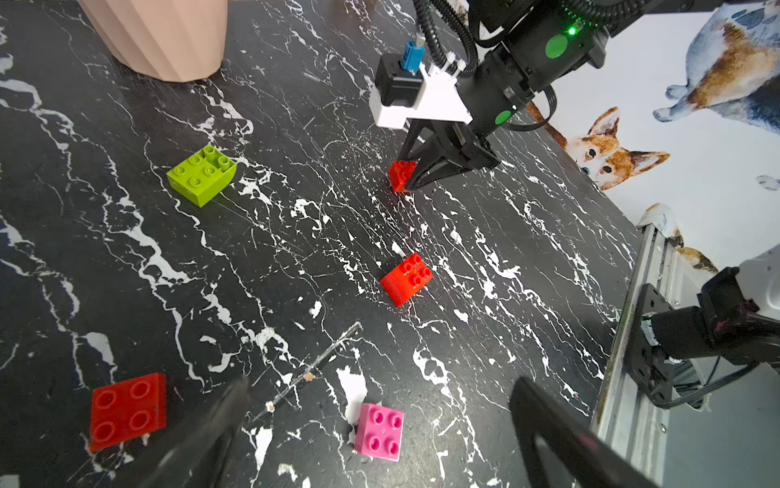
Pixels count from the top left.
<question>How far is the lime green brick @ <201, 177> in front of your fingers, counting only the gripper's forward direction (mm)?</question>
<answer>180</answer>
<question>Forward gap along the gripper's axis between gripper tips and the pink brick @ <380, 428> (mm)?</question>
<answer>66</answer>
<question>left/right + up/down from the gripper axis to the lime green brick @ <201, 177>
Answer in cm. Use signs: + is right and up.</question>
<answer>(-16.0, 2.4)</answer>
